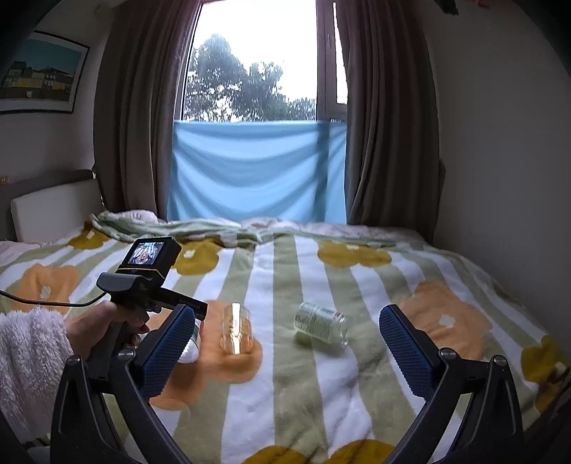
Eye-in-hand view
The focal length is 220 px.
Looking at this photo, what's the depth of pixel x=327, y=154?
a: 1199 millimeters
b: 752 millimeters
a: 1199 millimeters
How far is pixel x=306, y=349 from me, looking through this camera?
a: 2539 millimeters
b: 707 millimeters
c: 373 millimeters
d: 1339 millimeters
c: 373 millimeters
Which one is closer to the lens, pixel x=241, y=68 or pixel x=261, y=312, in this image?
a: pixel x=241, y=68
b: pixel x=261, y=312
b: pixel x=261, y=312
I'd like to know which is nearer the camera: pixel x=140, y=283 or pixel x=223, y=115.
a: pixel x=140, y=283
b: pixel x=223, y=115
a: pixel x=140, y=283
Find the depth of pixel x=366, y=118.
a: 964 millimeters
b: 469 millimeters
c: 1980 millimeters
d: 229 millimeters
a: 964 millimeters
